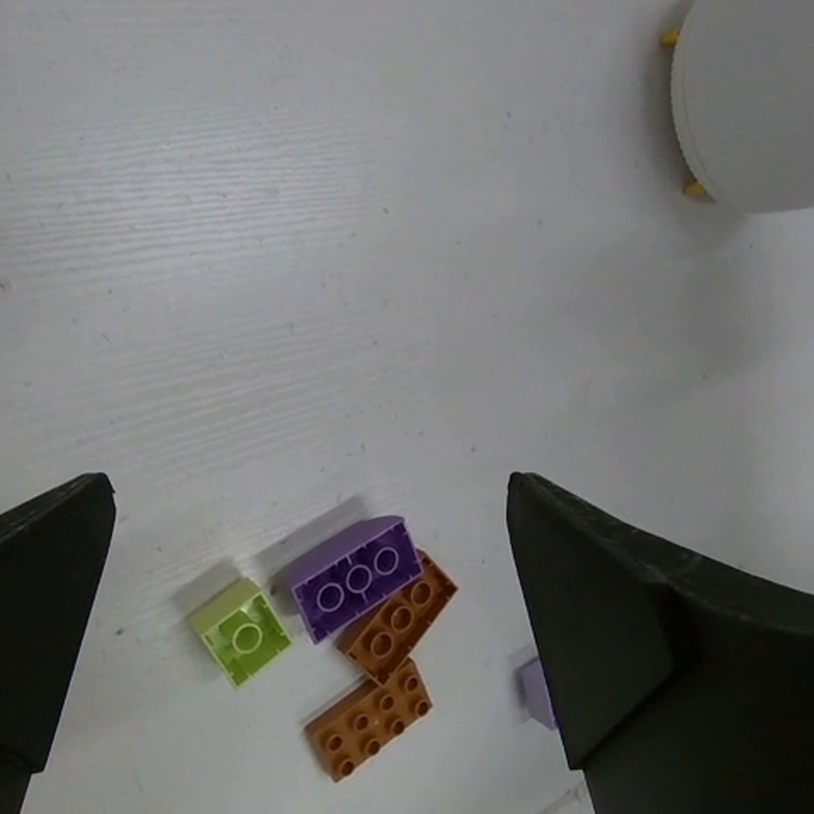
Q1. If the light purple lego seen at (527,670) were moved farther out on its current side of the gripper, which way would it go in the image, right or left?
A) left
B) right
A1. B)

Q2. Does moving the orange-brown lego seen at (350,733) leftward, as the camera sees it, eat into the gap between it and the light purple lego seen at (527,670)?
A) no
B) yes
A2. A)

